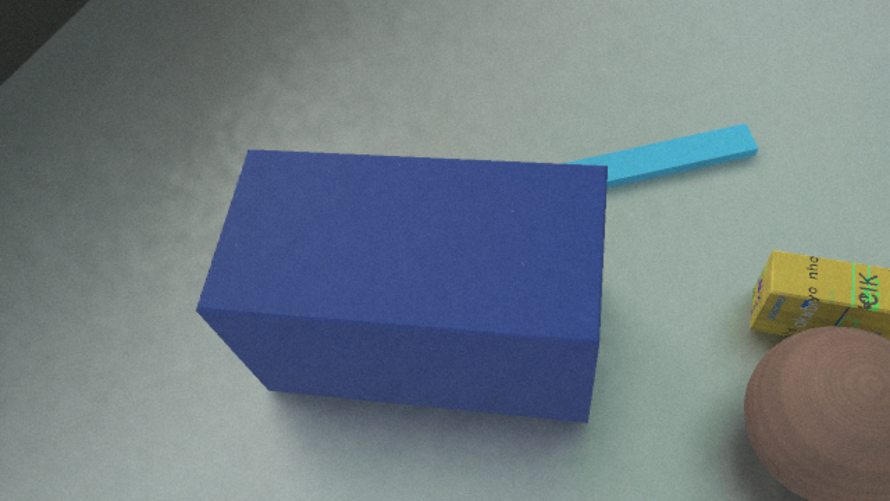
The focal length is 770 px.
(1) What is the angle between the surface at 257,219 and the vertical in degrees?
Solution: 90°
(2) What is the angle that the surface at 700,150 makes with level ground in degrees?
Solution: 0°
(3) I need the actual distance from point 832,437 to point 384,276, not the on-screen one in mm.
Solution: 139 millimetres
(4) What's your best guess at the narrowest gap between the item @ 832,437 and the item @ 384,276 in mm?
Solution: 49 millimetres
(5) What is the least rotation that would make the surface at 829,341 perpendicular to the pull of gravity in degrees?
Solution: 39°
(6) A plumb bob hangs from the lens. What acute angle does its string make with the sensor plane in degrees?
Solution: 59°
